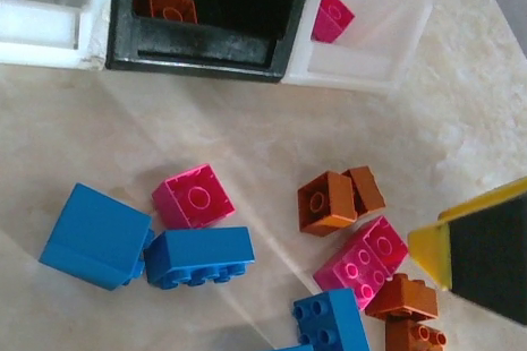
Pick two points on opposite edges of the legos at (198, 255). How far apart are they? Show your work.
True size ≈ 2.9 cm
Endpoints: (195, 229), (202, 284)
Size in the image = √((202 − 195)² + (284 − 229)²) = 55 px
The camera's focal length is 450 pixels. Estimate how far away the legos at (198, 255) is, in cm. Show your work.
Depth = focal length × true size ÷ size in the image = 450 × 2.9 ÷ 55 = 23.7 cm
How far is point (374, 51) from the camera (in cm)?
36.2
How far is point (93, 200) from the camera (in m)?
0.201
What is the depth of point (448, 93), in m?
0.454
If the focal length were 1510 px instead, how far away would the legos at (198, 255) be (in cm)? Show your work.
Depth = focal length × true size ÷ size in the image = 1510 × 2.9 ÷ 55 = 79.6 cm
